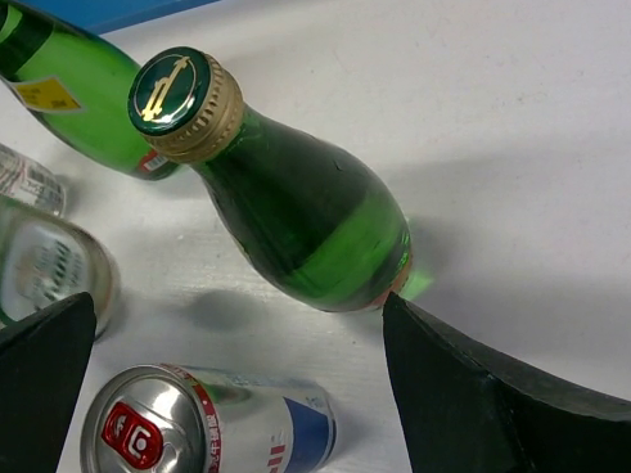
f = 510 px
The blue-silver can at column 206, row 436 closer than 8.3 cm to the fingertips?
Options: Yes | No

Yes

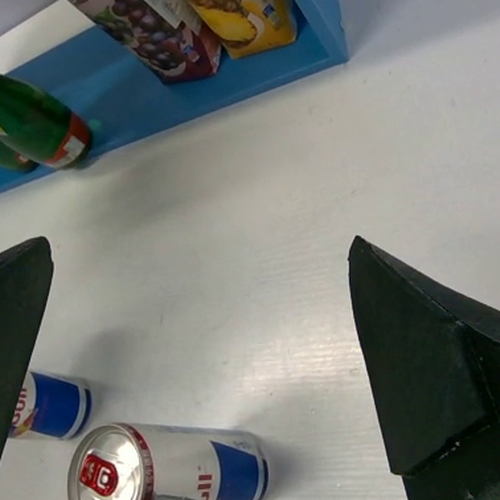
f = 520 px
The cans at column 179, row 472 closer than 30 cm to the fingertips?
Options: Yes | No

Yes

